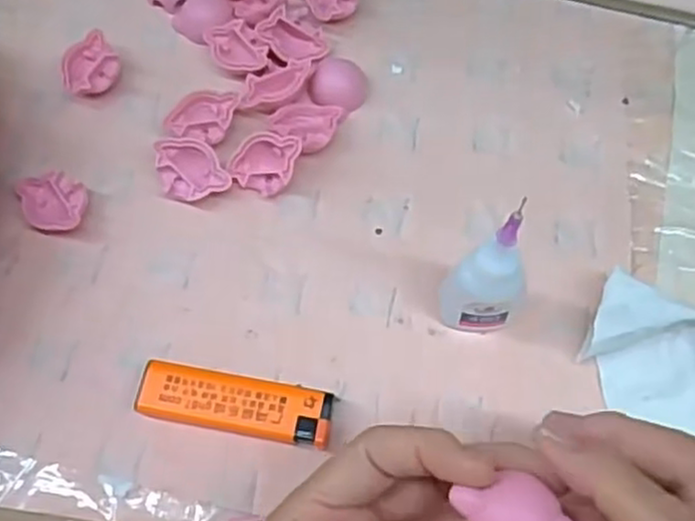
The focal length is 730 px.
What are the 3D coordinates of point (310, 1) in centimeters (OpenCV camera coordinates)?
(-1.9, -13.6, 38.4)

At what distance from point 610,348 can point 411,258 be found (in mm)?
95

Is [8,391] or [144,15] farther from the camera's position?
[144,15]

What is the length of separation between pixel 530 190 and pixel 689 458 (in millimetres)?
164

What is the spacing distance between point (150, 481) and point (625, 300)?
0.21 m

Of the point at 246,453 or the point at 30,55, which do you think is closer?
the point at 246,453

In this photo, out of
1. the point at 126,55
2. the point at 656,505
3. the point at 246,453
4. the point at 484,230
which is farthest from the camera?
the point at 126,55

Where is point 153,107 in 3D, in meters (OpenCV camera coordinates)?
(-0.100, -0.079, 0.375)

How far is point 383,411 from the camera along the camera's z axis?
1.011ft

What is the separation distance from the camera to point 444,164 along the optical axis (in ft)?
1.17

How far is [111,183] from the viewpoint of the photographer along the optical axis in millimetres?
354

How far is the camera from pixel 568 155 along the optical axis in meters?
0.36

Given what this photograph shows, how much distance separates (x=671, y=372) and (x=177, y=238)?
0.23 meters

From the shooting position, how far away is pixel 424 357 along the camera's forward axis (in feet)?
1.04

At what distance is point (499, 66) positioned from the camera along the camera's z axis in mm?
378

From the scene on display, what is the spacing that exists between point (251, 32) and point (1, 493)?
0.797 ft

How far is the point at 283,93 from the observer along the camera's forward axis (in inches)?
14.20

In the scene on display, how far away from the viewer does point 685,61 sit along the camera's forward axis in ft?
1.23

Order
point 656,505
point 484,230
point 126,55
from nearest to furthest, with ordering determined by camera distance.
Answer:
point 656,505, point 484,230, point 126,55

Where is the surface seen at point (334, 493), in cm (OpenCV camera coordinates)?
(-0.4, 7.8, 24.6)

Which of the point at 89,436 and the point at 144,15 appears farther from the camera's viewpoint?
the point at 144,15

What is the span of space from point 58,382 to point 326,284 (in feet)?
0.41

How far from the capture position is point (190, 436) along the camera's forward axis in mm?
308
